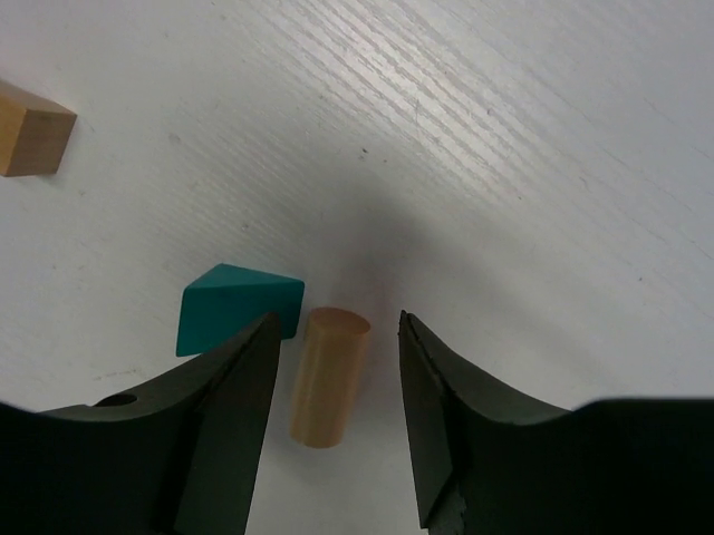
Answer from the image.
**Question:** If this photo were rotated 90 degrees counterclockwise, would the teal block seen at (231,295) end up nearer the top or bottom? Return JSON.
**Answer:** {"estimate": "bottom"}

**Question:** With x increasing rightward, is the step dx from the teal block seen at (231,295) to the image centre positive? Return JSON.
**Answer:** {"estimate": "yes"}

